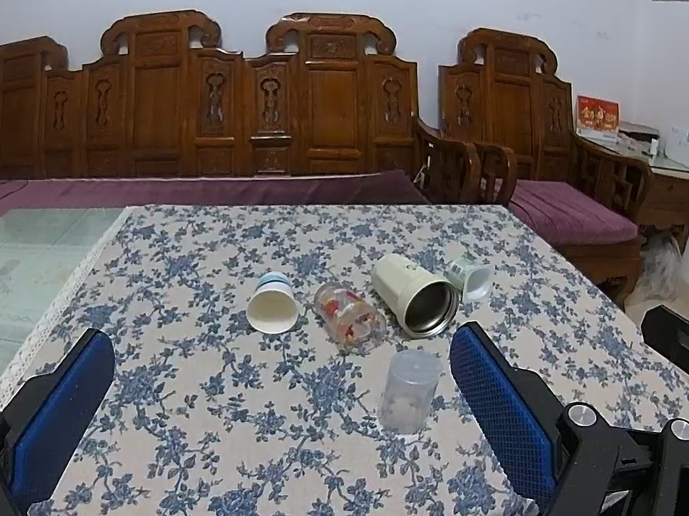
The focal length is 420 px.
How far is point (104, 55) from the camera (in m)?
1.58
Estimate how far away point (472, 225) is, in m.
0.92
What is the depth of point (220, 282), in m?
0.70
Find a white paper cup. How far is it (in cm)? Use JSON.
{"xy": [271, 309], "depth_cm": 56.7}
